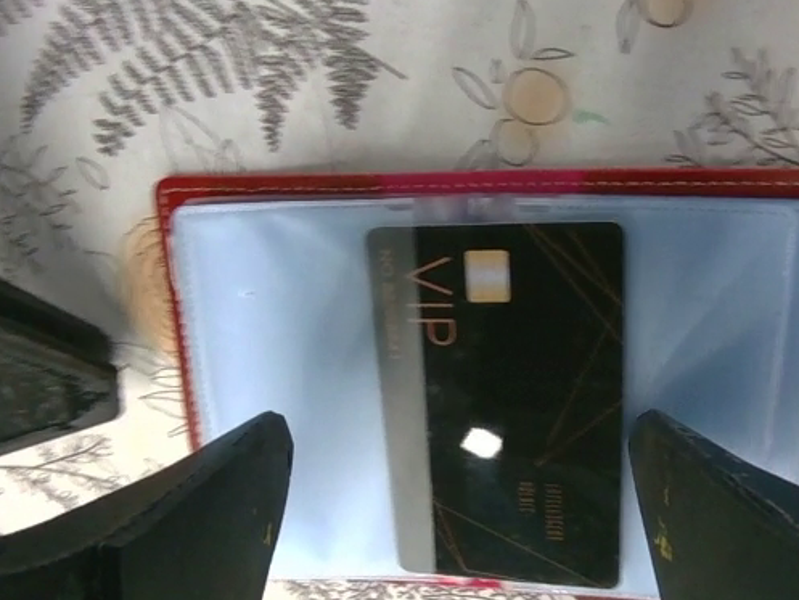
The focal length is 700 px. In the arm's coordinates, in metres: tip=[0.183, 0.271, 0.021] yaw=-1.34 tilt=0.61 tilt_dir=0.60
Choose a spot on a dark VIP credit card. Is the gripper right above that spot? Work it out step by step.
Dark VIP credit card: at (497, 296)
Going straight down, the gripper lands at: (466, 415)
Error right in the picture ≈ 0.006 m
Error up in the picture ≈ 0.027 m
Picture right, in the arm's axes = (cos(yaw), sin(yaw)) = (cos(-1.34), sin(-1.34)) = (0.229, -0.973)
Picture up, in the arm's axes = (-sin(yaw), cos(yaw)) = (0.973, 0.229)
Move = error right × picture right + error up × picture up = 0.006 × (0.229, -0.973) + 0.027 × (0.973, 0.229) = (0.028, 0.000) m
Goal = tip + move = (0.183, 0.271) + (0.028, 0.000) = (0.211, 0.271) m
Length of the move = √(0.028² + 0.000²) = 0.028 m
Lined up (within 0.02 m)? 0.028 ≥ 0.02, so no
